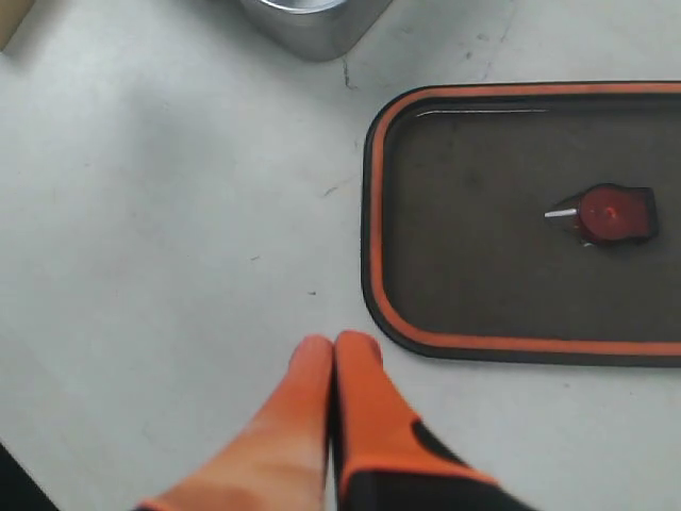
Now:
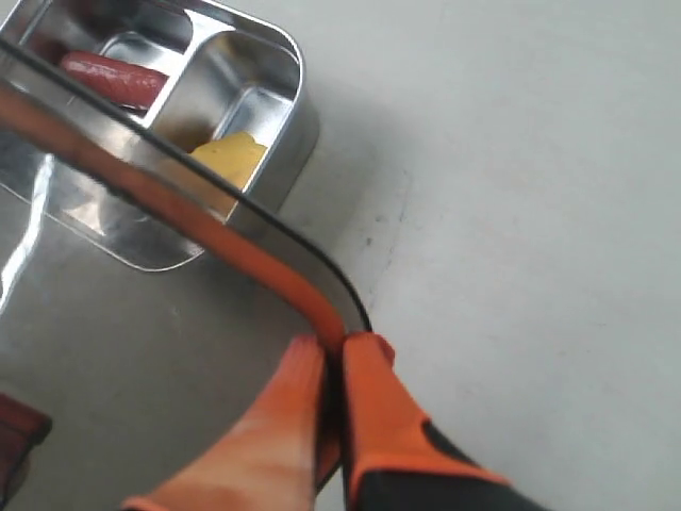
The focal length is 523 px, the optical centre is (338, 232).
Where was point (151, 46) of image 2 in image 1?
out of view
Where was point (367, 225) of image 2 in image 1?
[468, 40]
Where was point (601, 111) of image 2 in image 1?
out of view
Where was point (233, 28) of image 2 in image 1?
out of view
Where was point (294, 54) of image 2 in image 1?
out of view
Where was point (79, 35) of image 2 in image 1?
out of view
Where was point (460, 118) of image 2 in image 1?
out of view
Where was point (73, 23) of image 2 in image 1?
out of view
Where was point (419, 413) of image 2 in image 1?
on the gripper
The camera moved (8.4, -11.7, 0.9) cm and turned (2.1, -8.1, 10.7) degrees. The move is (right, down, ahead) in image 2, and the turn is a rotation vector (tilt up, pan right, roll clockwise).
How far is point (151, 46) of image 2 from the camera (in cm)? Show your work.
Match in image 1: out of view, so can't triangulate
Depth by eye ~ 37.8 cm
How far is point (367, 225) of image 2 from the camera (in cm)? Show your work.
Match in image 1: (468, 40)
Lens distortion: small
With the camera's turn undone = (468, 40) rotated by (-2.1, 8.1, -10.7) degrees = (509, 26)
Shift in y = 26 - 225 = -199 px
Pixels from centre = 26 - 232 = -206 px
Depth = (focal length * move down - pixels from centre * move ahead) / shift = (523 * (-11.7) - (-206) * 0.9) / (-199) = (-6119.1 - (-185.4)) / (-199) = -5933.7 / (-199) = 29.8 cm
